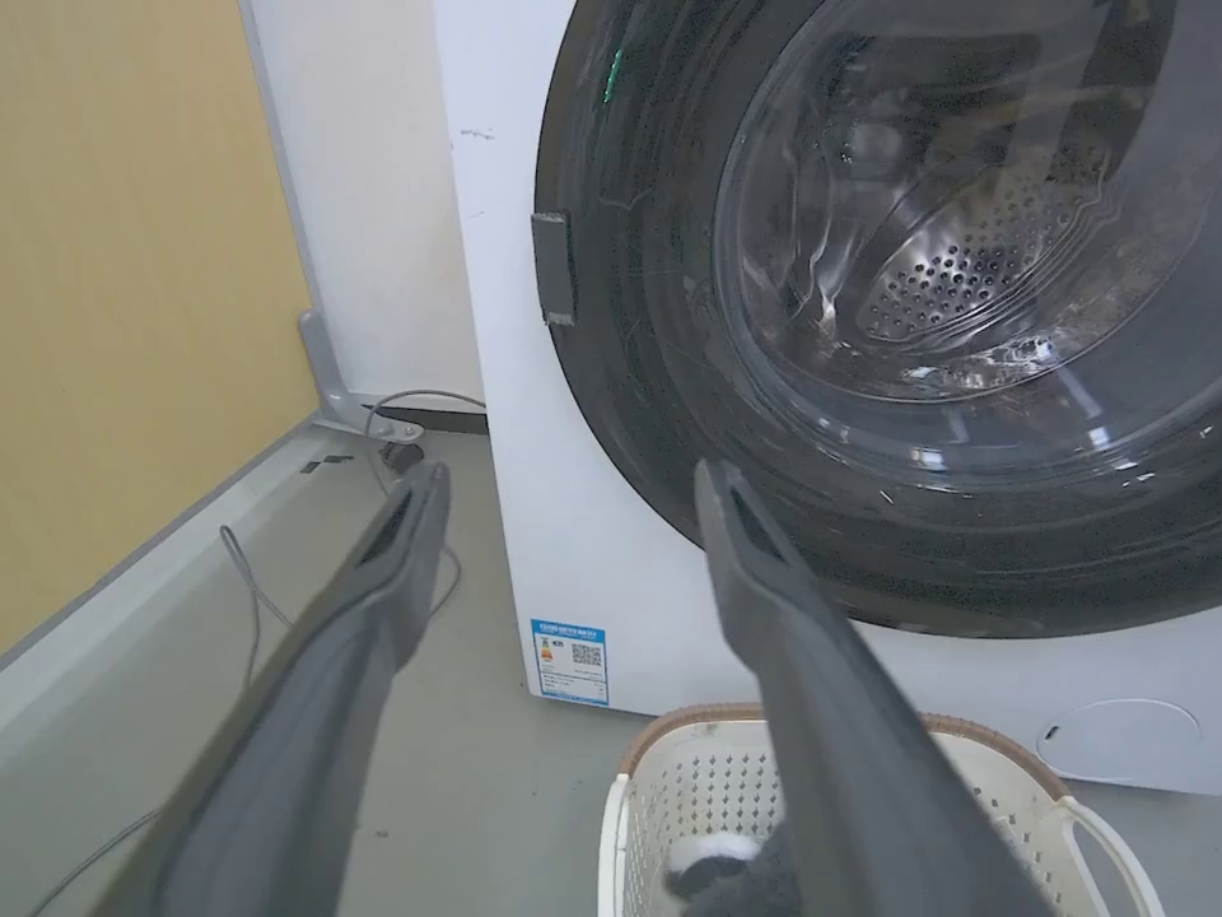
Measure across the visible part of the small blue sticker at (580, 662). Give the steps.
Physical size ≈ 6.8 cm
Endpoints: (536, 662), (605, 662)
Size in pixels = 605 - 536 = 69 px
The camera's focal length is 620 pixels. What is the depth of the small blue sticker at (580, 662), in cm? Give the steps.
Depth = focal length · physical size / size in pixels = 620 · 6.8 / 69 = 61.1 cm
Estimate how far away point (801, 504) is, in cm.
40.0
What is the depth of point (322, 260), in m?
1.04
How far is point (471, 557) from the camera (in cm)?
87.2
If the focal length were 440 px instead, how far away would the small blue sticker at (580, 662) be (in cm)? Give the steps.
Depth = focal length · physical size / size in pixels = 440 · 6.8 / 69 = 43.4 cm
